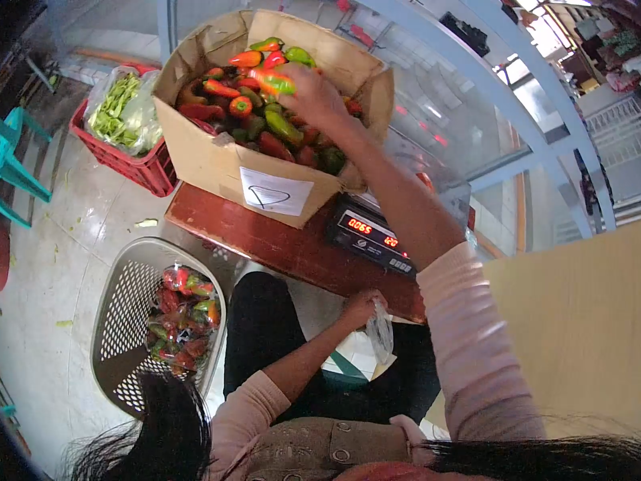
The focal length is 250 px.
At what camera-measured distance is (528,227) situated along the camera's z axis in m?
1.435

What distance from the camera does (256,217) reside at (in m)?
0.522

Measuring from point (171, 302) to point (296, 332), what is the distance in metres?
0.514

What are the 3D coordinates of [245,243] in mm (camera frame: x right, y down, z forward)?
(-159, 6, 506)

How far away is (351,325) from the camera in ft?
1.499

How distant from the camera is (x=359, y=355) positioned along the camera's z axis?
916 millimetres

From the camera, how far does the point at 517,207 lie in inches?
58.09

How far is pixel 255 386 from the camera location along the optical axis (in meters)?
0.338

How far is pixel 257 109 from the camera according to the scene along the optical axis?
400 millimetres

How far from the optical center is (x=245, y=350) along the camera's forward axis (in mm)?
439

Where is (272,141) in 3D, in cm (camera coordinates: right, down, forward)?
(-7.8, -15.6, 36.4)

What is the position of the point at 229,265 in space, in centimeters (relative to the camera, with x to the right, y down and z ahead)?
(-34.2, 9.5, 88.2)

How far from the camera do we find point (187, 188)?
18.86 inches
